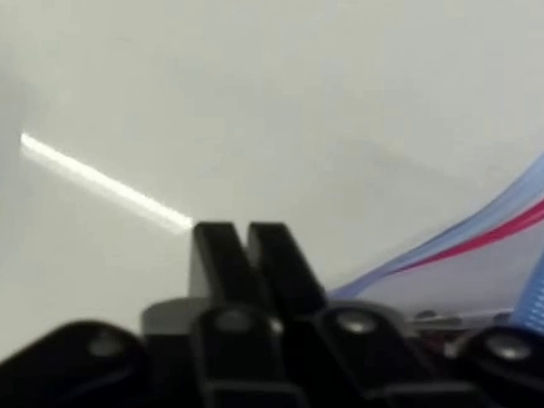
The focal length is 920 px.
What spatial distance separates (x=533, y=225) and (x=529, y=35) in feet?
0.275

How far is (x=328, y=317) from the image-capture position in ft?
0.441

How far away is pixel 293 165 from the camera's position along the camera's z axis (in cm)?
30.9

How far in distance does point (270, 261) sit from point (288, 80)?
6.34 inches

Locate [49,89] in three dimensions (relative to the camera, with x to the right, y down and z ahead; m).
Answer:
(-0.077, -0.040, 0.311)

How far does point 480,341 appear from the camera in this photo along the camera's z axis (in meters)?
0.130

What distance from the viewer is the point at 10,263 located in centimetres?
31.4

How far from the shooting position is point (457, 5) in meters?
0.304

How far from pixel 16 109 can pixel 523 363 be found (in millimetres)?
227

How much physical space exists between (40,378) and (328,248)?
0.205m

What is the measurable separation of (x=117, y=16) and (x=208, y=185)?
66 millimetres

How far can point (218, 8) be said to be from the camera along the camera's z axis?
0.308 metres

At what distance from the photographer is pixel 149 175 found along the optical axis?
31.1cm

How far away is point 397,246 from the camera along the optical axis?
0.308m

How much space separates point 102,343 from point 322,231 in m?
0.196

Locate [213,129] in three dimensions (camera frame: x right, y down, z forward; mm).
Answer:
(-20, -25, 309)

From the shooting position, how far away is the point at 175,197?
31.1 centimetres

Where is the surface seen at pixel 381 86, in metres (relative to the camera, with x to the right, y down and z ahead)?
(0.033, -0.038, 0.307)
